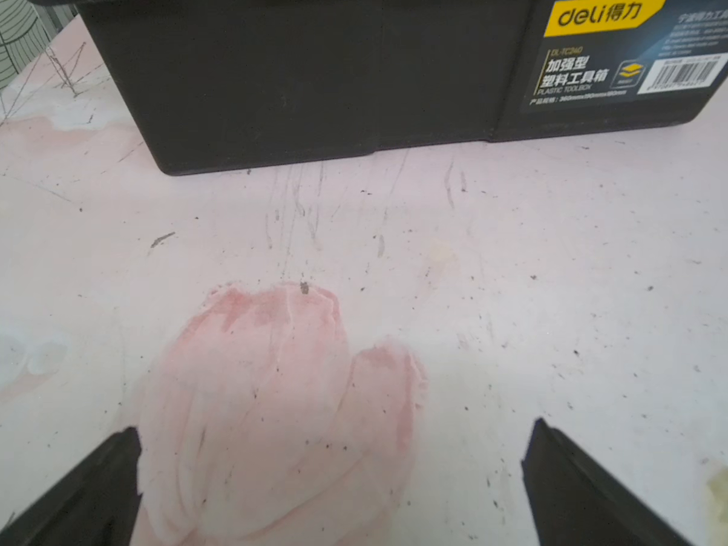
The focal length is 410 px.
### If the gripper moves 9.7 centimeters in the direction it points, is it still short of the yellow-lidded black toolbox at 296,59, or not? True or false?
True

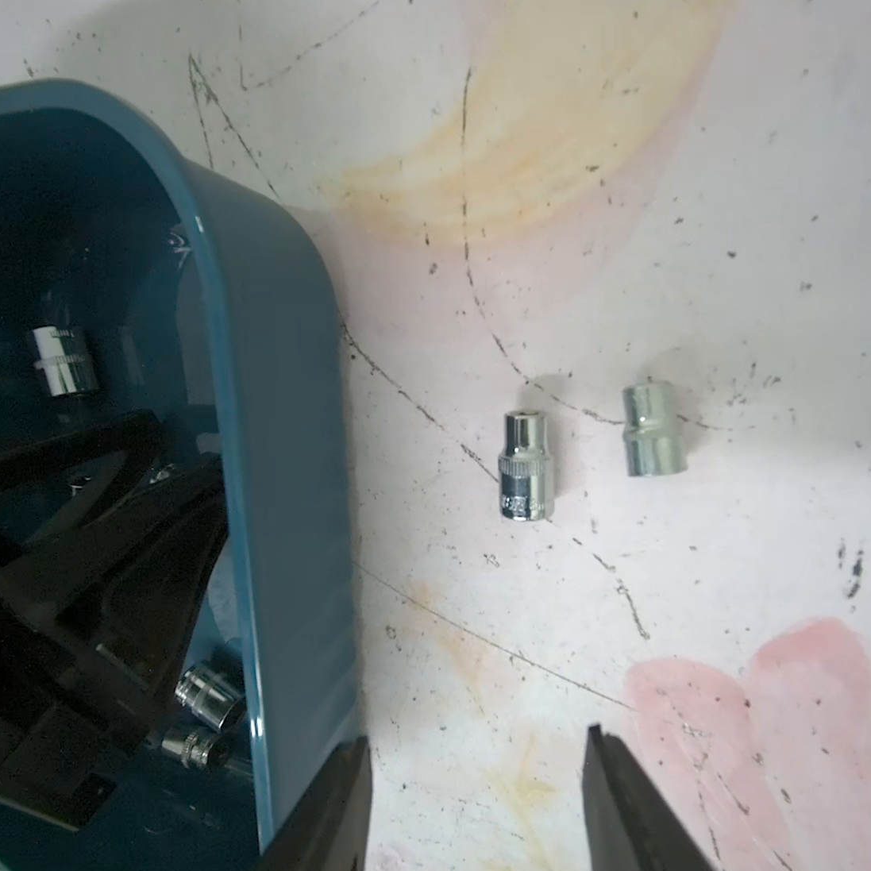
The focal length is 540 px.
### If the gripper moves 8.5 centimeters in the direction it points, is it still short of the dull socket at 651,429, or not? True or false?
False

